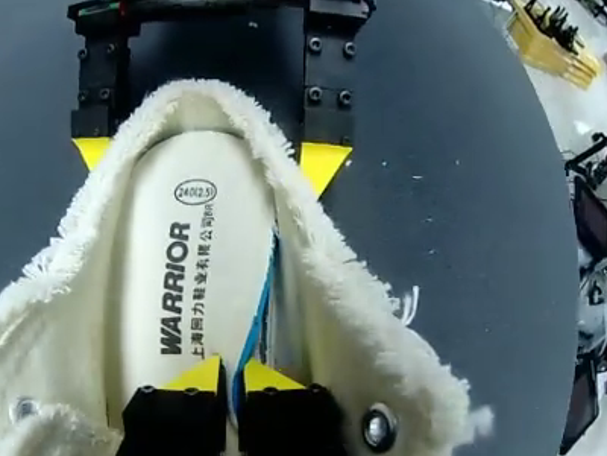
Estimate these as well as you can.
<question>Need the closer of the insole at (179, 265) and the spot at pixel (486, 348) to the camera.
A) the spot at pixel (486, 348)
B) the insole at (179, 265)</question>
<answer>B</answer>
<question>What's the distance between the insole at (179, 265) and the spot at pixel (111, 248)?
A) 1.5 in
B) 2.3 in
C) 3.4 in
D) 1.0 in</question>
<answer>D</answer>
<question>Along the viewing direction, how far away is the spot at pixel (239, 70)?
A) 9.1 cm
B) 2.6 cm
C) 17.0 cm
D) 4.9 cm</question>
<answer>C</answer>
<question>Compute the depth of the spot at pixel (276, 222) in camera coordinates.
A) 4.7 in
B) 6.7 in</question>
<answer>A</answer>
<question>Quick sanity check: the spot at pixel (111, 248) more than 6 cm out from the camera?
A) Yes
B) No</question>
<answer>A</answer>
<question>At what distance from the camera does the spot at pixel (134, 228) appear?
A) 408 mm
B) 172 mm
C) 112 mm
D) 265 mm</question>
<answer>C</answer>
